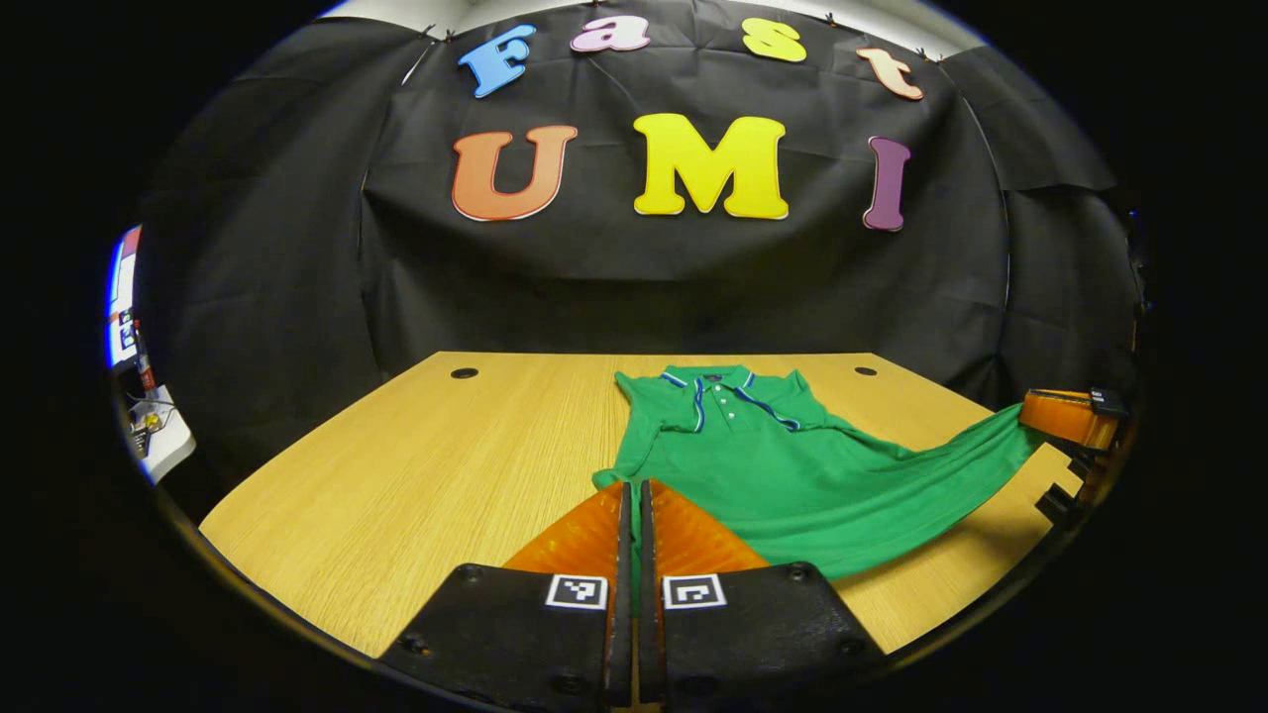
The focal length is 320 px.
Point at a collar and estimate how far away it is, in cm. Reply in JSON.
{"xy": [737, 374], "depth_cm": 53.8}
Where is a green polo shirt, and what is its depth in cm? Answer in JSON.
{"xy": [834, 498], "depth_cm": 23.3}
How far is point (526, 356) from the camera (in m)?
0.684
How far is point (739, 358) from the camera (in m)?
0.663
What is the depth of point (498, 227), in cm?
60.8
